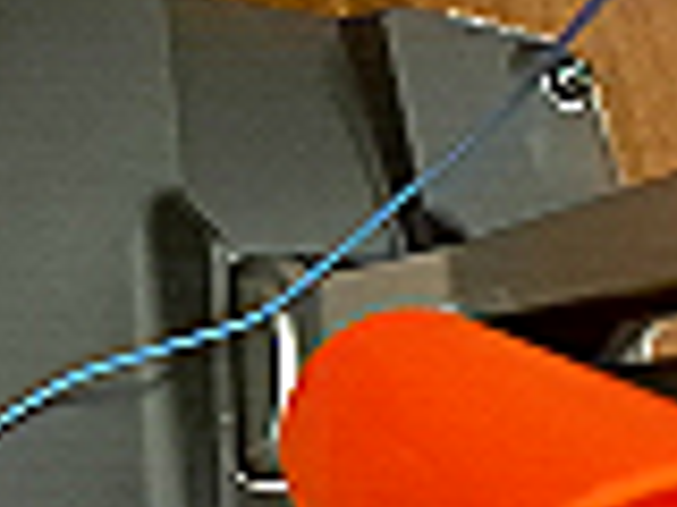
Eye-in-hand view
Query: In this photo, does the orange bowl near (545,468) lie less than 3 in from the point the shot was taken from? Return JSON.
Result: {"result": false}
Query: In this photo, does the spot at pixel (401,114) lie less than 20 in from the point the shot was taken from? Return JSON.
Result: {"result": false}
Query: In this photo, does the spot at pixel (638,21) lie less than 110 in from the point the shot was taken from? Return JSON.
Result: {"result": true}
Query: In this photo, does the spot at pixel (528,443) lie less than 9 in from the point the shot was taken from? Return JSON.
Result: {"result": true}
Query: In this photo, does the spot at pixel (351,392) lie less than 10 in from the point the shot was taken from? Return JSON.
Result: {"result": true}
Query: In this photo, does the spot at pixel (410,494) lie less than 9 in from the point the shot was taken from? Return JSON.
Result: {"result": true}
